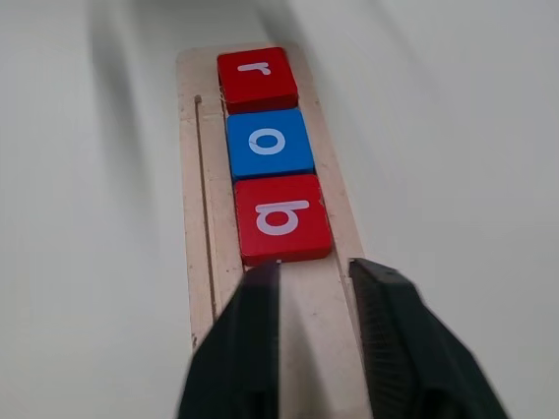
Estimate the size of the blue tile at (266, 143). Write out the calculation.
Actual size ~ 3.2 cm
Edges: (228, 148), (308, 139)
Size in pixels = sqrt((308 - 228)**2 + (148 - 139)**2) = 81 px
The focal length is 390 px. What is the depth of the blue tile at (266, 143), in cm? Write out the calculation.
Depth = focal length * actual size / size in pixels = 390 * 3.2 / 81 = 15.4 cm
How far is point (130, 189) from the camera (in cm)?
15.5
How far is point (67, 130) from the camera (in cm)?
16.7
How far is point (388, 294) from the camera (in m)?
0.077
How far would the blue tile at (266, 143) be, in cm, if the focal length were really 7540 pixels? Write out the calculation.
Depth = focal length * actual size / size in pixels = 7540 * 3.2 / 81 = 297.9 cm
